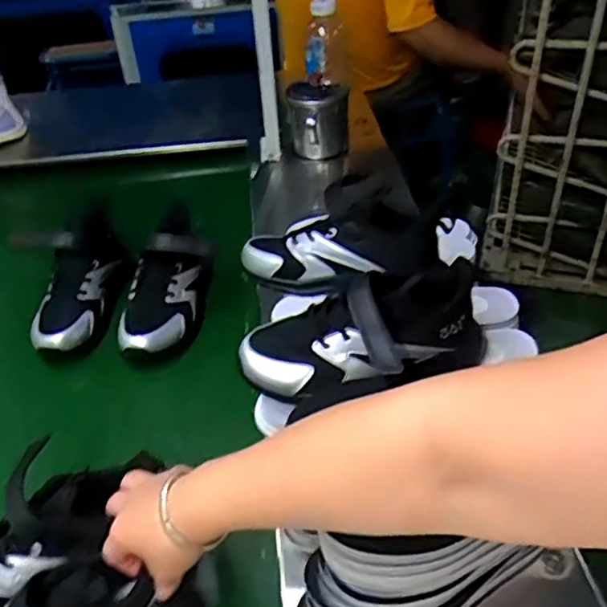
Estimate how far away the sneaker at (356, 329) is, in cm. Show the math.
Edges: (238, 357), (471, 301)
Real size across the view ≈ 19.9 cm
Apparent size = sqrt((471 - 238)^2 + (357 - 301)^2) = 240 px
Focal length ≈ 630 px
Depth = focal length * real size / apparent size = 630 * 19.9 / 240 = 52.2 cm
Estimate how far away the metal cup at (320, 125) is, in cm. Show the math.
Edges: (307, 82), (308, 160)
Real size across the view ≈ 12.9 cm
Apparent size = sqrt((308 - 307)^2 + (160 - 82)^2) = 78 px
Depth = focal length * real size / apparent size = 630 * 12.9 / 78 = 104.2 cm
